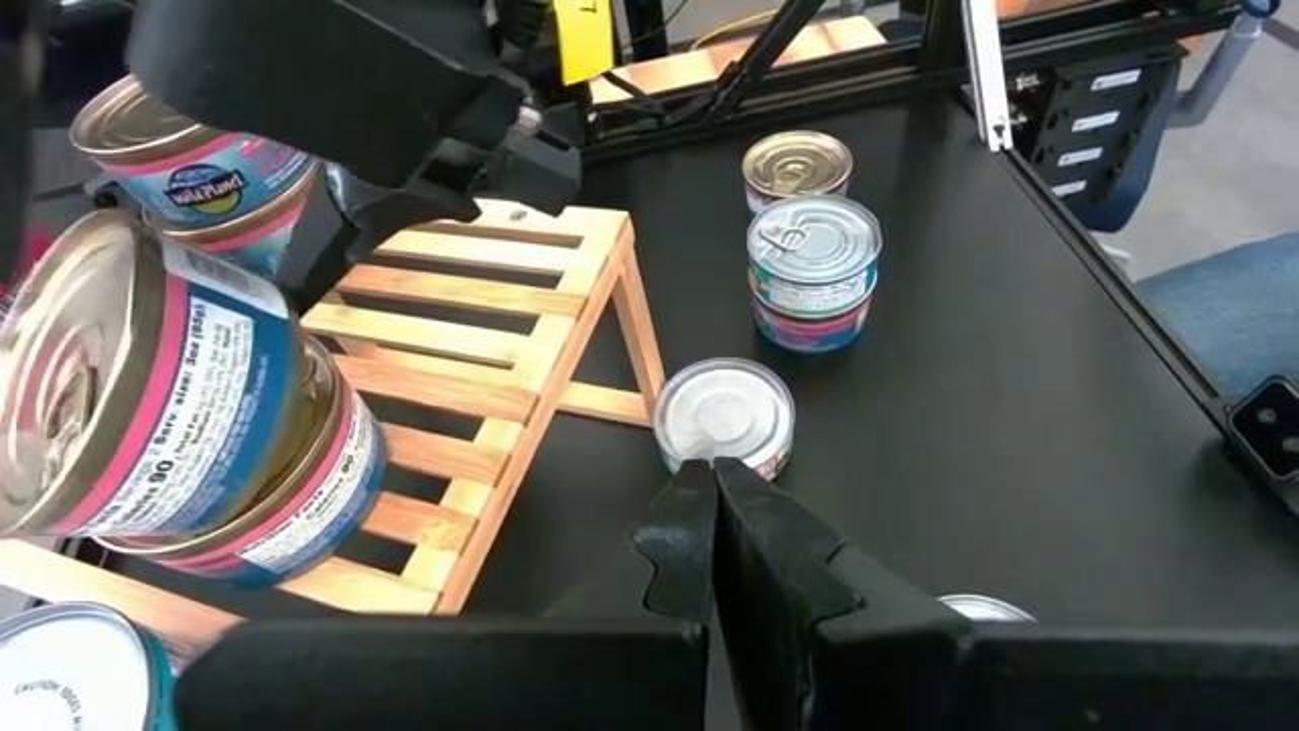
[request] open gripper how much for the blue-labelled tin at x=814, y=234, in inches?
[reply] about 3.1 in
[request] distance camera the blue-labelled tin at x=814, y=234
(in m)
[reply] about 0.419 m
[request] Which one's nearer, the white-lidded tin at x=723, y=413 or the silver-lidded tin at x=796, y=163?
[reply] the white-lidded tin
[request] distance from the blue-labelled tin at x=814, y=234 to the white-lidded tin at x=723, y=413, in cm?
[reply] about 12.9 cm
